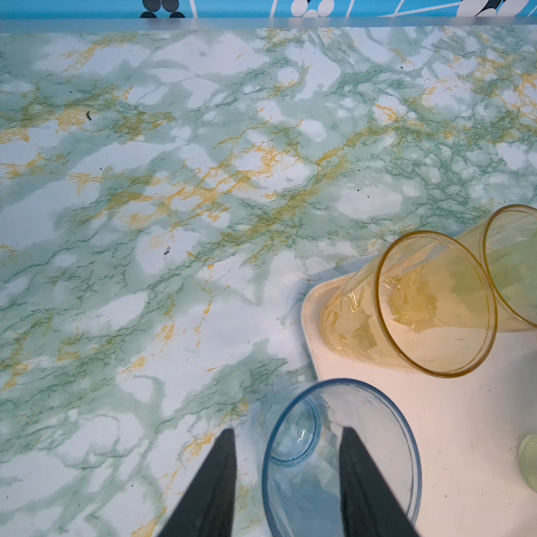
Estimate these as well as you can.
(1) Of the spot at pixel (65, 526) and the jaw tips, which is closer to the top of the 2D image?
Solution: the jaw tips
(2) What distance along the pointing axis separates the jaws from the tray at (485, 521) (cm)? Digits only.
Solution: 10.5
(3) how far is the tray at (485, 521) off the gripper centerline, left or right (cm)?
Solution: right: 19.5
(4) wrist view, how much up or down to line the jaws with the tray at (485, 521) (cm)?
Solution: down: 25.4
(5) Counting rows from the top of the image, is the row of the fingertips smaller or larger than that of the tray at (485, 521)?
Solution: smaller
